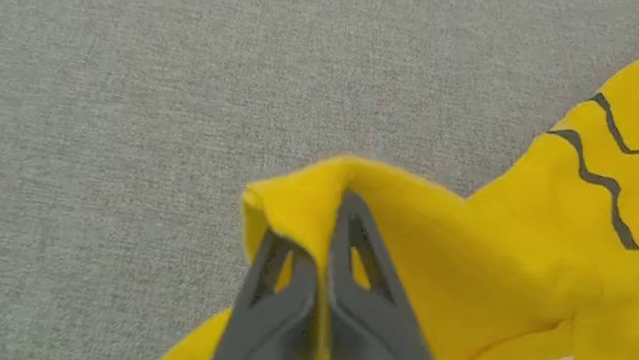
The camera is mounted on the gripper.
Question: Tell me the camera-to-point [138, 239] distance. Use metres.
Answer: 0.195 m

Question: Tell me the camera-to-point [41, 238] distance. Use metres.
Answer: 0.192 m

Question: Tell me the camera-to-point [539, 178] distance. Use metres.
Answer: 0.219 m

